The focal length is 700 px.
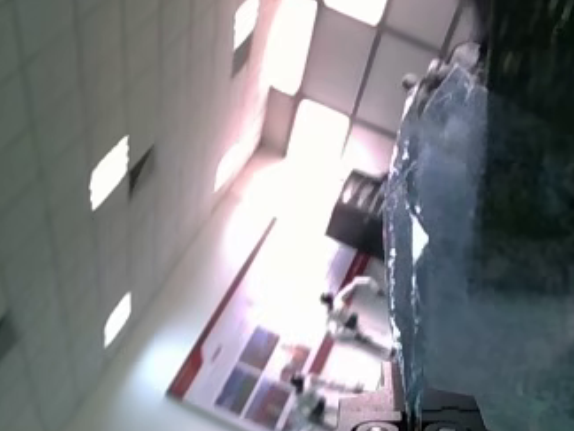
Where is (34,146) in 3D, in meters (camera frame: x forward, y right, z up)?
(5.344, -1.839, 0.522)

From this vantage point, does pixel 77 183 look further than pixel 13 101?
Yes

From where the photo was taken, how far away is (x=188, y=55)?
23.508ft

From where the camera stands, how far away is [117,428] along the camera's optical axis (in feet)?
27.868

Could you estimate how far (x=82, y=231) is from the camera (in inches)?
264.14

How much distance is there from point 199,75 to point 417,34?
114.45 inches

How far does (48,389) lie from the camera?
7.541 meters

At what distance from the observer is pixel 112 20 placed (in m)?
5.514

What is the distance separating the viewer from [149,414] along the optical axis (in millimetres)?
8610

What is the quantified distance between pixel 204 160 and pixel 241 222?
1501 millimetres

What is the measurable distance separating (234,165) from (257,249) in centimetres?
124.5

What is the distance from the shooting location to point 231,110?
9.017 meters

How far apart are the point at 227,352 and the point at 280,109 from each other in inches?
139.24

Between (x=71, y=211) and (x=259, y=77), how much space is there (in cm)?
397.8

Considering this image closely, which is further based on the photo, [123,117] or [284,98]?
[284,98]

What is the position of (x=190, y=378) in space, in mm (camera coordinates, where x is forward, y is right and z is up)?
(8902, -1132, -1943)

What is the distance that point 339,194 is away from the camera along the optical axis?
31.459ft

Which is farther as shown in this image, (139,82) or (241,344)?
(241,344)

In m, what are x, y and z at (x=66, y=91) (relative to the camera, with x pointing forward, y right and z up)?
(5.403, -1.649, 0.945)

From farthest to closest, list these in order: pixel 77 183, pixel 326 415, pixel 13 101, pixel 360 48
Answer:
pixel 360 48, pixel 326 415, pixel 77 183, pixel 13 101

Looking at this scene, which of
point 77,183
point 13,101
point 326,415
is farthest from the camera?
point 326,415

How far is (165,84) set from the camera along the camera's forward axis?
22.673ft

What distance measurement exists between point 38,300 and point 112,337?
88.59 inches
